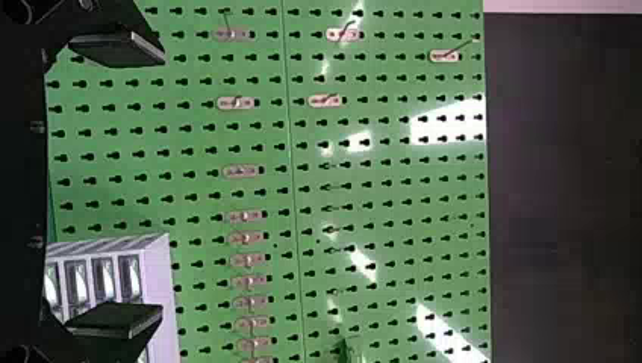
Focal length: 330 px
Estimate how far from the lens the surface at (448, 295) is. Its depth is about 84.3 centimetres.
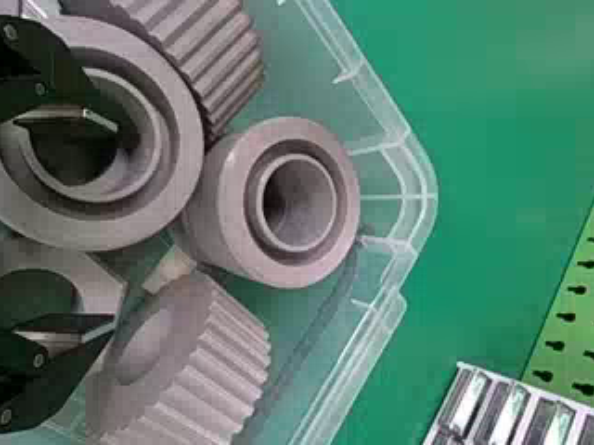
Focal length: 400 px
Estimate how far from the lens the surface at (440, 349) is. Its depth is about 48.3 centimetres.
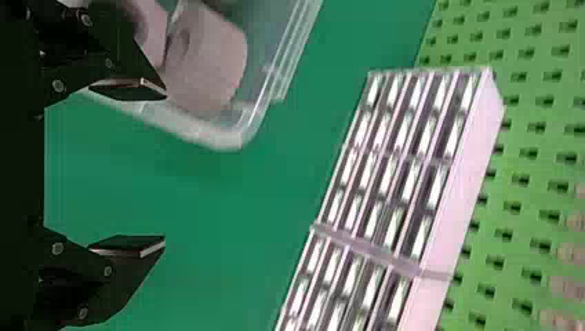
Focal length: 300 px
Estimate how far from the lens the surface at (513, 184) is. Its depth is about 51.4 centimetres.
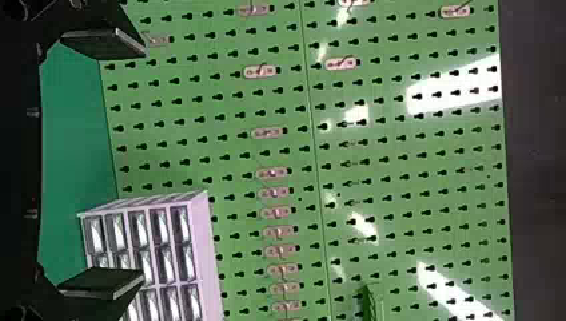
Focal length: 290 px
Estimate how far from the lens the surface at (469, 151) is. Its depth is about 73.8 centimetres.
